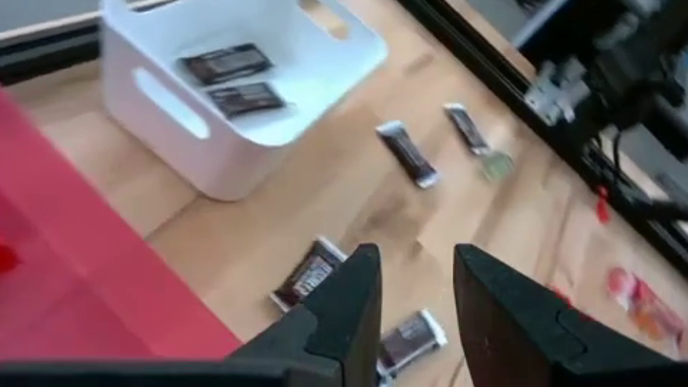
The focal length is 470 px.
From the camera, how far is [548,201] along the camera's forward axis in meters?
0.551

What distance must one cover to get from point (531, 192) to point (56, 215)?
47.2 cm

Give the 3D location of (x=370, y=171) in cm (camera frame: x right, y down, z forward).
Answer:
(2.5, -2.1, 42.8)

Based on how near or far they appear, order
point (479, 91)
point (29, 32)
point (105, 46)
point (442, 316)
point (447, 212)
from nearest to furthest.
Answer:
point (105, 46) < point (29, 32) < point (442, 316) < point (447, 212) < point (479, 91)

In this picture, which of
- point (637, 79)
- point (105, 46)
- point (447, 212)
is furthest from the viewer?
point (637, 79)

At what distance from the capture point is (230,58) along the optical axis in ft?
1.311

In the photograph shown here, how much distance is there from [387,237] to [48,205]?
24.0 cm

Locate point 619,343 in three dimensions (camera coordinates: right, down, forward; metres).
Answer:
(0.037, 0.020, 0.060)

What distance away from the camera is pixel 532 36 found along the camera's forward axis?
3.320 ft

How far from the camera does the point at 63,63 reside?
0.331 m

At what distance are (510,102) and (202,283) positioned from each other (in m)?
0.496

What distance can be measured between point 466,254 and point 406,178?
0.352 metres

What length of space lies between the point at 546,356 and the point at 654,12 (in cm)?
60.3

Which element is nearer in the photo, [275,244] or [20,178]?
[20,178]

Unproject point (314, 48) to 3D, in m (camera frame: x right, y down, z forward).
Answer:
(-0.027, -0.135, 0.431)

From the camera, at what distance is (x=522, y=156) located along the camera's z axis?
1.896 feet

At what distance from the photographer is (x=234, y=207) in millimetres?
339

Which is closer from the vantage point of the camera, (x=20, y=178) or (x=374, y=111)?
(x=20, y=178)

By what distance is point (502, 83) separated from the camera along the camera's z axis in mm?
626

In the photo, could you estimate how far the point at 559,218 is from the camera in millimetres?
544

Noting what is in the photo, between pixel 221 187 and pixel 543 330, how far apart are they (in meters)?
0.278

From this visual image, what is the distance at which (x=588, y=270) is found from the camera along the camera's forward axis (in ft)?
1.681

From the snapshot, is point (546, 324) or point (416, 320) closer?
point (546, 324)
